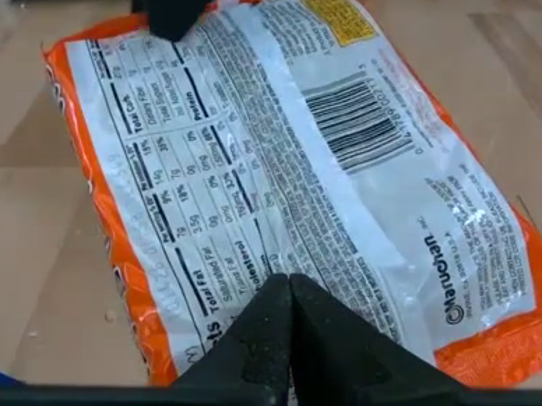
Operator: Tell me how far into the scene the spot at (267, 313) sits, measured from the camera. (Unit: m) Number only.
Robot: 0.082
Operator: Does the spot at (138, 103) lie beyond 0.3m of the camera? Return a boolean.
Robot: false
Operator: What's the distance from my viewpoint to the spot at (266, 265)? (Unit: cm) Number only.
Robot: 12.3
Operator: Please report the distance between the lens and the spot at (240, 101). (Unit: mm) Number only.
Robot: 145
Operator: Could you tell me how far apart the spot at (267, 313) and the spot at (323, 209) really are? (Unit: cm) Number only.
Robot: 5.6
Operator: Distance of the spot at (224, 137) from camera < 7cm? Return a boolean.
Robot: false
